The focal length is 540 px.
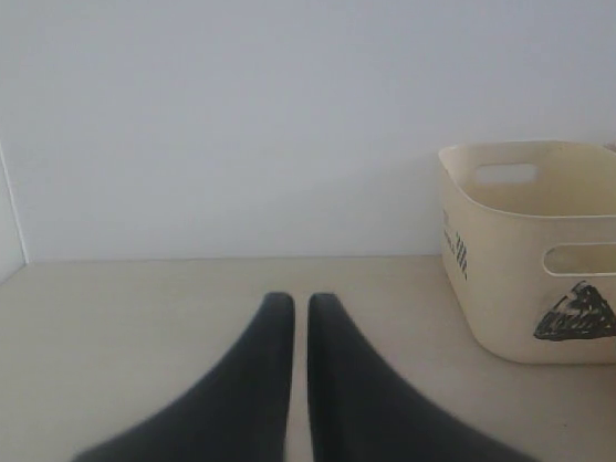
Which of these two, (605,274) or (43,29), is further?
(43,29)

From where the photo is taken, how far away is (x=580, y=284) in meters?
0.317

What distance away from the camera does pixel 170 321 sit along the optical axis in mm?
443

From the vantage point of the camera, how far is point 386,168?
509mm

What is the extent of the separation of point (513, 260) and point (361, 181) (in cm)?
21.7

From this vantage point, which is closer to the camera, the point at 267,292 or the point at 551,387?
the point at 551,387

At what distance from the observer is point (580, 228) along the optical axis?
0.297 metres

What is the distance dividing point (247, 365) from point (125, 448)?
0.086 feet

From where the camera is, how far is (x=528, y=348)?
356mm

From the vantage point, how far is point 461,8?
44.9cm

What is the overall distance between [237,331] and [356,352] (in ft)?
1.137

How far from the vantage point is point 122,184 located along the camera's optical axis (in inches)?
20.77

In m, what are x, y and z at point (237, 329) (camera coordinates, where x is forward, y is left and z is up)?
(0.426, 0.055, -0.076)

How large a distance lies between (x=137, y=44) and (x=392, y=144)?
0.243 m

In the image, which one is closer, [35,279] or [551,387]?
[551,387]

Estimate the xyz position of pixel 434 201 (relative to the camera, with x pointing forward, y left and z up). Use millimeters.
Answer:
(522, -121, 28)

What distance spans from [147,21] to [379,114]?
21.8cm

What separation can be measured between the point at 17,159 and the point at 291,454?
0.396 m

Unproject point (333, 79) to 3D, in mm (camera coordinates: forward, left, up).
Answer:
(477, -23, 135)

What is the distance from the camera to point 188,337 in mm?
419

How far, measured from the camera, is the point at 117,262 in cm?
56.0
